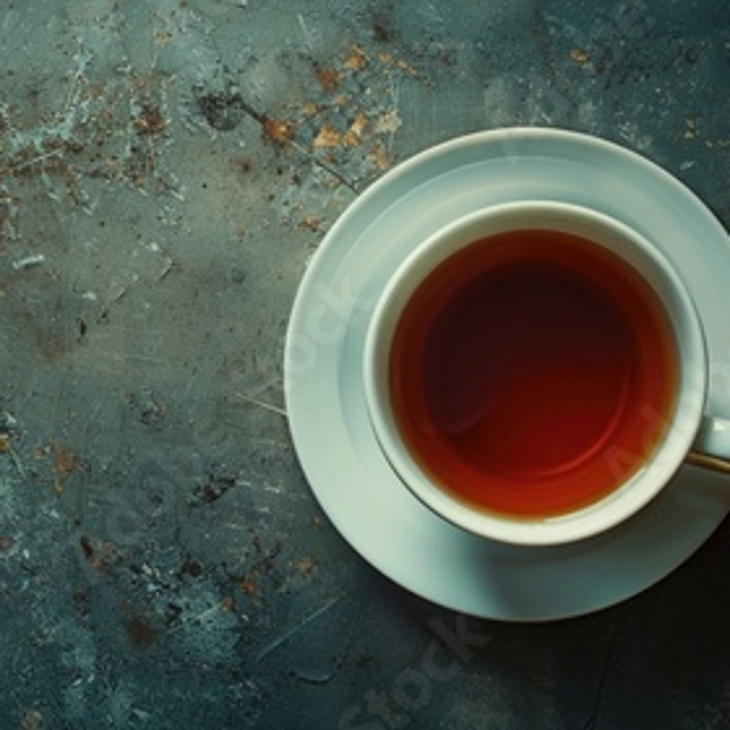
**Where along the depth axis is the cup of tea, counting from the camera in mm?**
approximately 603 millimetres

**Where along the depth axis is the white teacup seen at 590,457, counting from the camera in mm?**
approximately 599 millimetres

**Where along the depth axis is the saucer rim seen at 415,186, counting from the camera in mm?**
approximately 605 millimetres

